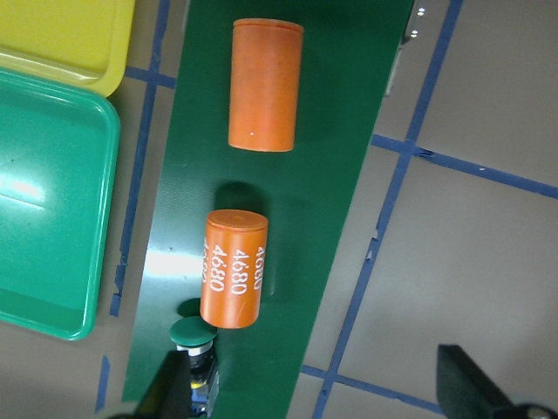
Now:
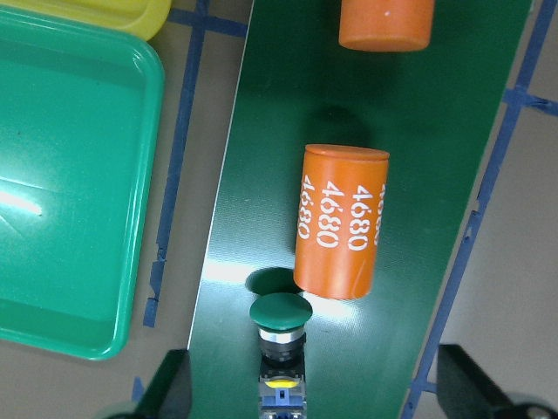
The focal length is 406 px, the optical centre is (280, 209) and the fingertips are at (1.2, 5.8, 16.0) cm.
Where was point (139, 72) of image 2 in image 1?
[102, 119]
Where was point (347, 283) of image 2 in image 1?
[232, 317]
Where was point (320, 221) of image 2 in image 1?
[211, 272]
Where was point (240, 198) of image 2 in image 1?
[167, 237]
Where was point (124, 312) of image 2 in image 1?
[91, 305]
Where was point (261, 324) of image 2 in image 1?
[176, 341]
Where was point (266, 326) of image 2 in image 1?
[179, 343]
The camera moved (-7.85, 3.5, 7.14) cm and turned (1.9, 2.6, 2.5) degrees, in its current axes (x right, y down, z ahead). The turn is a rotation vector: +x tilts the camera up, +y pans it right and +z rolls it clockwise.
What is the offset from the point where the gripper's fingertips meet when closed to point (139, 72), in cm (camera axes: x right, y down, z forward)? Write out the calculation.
Match in image 1: (102, 119)
Lens distortion: small
Corrected for the turn = (102, 119) rotated by (-1.9, -2.6, -2.5) degrees = (77, 140)
Parallax in y = 140 − 72 = 68 px
Pixels from centre = 140 − 209 = -69 px
Depth = (focal length × move down − pixels from centre × move ahead) / parallax = (406 × 3.5 − (-69) × 7.14) / 68 = (1421 − (-492.66)) / 68 = 1913.66 / 68 = 28.1 cm
Right of the camera = (x − centre x) × depth / focal length = (139 − 280) × 28.1 / 406 = -9.8 cm
Down from the camera = (y − centre y) × depth / focal length = (72 − 209) × 28.1 / 406 = -9.5 cm
From the fingertips = (right, down, depth) − fingertips = (-9.8, -9.5, 28.1) − (1.2, 5.8, 16.0) = (-11.0, -15.3, 12.1) cm
Between the fingers? no
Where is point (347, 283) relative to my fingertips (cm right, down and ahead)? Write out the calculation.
Match in image 1: (232, 317)
Lens distortion: small
Corrected for the turn = (232, 317) rotated by (-1.9, -2.6, -2.5) degrees = (218, 335)
Parallax in x = 218 − 347 = -129 px
Pixels from centre = 218 − 280 = -62 px
Depth = (focal length × move right − pixels from centre × move ahead) / parallax = (406 × (-7.85) − (-62) × 7.14) / (-129) = (-3187.1 − (-442.68)) / (-129) = -2744.42 / (-129) = 21.3 cm
Right of the camera = (x − centre x) × depth / focal length = (347 − 280) × 21.3 / 406 = 3.5 cm
Down from the camera = (y − centre y) × depth / focal length = (283 − 209) × 21.3 / 406 = 3.9 cm
From the fingertips = (right, down, depth) − fingertips = (3.5, 3.9, 21.3) − (1.2, 5.8, 16.0) = (2.3, -1.9, 5.3) cm
Between the fingers? no
